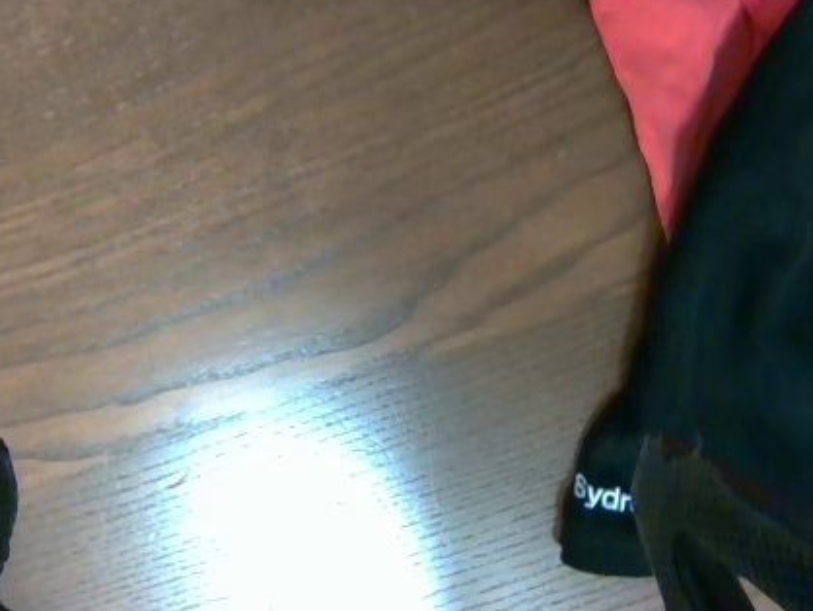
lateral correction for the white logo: right
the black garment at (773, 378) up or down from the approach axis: down
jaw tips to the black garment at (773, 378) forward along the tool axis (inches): 5.1
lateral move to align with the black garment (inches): right 6.8
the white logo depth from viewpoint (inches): 9.9
